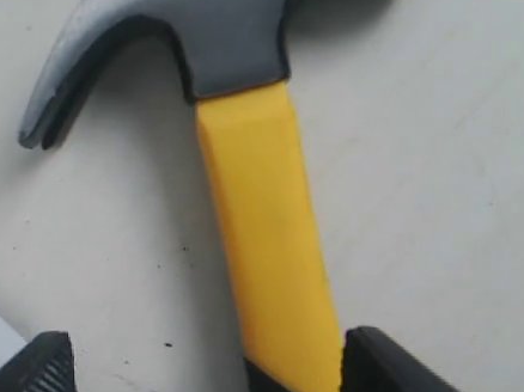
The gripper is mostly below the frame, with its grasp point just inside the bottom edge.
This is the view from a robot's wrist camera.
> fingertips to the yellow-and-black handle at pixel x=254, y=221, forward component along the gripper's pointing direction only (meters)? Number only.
0.032
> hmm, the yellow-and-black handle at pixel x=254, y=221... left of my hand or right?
right
